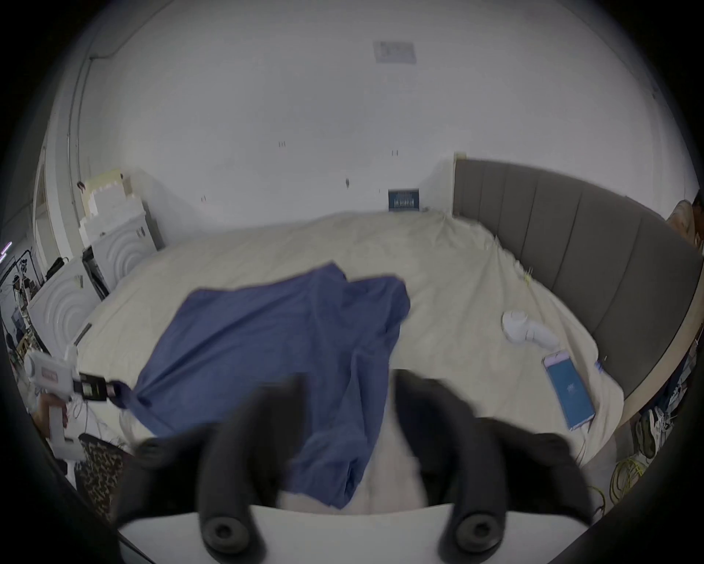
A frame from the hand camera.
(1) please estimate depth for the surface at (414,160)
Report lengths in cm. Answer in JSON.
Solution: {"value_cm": 99.6}
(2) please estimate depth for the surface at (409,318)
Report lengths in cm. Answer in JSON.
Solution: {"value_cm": 40.8}
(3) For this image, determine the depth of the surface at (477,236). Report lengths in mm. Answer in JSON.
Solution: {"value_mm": 637}
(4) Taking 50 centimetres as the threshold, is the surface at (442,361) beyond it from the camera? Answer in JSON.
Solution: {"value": false}
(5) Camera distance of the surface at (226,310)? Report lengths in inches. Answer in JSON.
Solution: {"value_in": 18.9}
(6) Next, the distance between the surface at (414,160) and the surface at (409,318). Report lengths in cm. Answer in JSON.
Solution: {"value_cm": 97.7}
